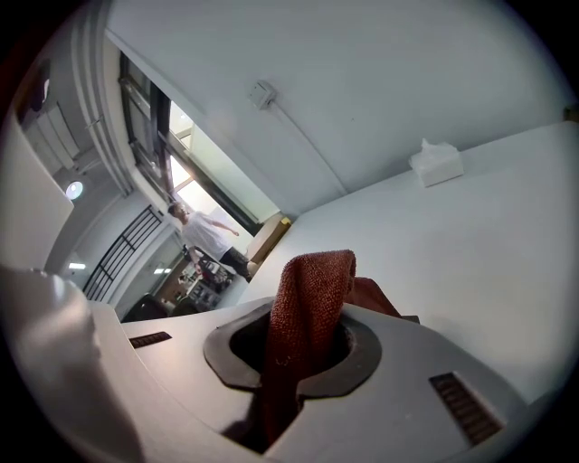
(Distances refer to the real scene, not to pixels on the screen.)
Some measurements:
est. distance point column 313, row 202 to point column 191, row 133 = 149cm
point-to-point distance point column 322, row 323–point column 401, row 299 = 16cm
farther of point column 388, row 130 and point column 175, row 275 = Point column 175, row 275
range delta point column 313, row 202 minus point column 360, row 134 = 28cm
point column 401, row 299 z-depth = 14cm
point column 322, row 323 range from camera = 7cm
